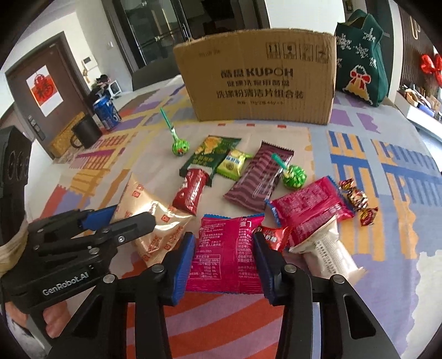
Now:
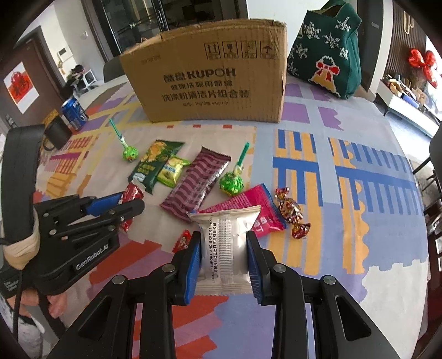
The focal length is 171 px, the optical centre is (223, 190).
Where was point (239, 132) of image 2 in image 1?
[294, 131]
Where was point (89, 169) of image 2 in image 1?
[126, 164]
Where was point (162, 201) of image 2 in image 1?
[225, 192]
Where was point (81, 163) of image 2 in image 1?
[116, 159]
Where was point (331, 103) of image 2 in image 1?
[366, 110]
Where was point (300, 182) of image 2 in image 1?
[357, 176]
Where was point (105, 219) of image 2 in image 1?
moved
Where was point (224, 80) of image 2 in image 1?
[282, 80]
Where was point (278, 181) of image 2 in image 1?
[339, 175]
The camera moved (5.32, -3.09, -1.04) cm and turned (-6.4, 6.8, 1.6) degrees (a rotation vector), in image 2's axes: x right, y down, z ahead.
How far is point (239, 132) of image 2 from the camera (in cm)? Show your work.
Same point in image 1: (294, 131)
Lens distortion: too large to triangulate
Depth ≈ 23.9 cm
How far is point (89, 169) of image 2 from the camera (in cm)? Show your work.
Same point in image 1: (126, 164)
Lens distortion: too large to triangulate
Depth ≈ 25.9 cm
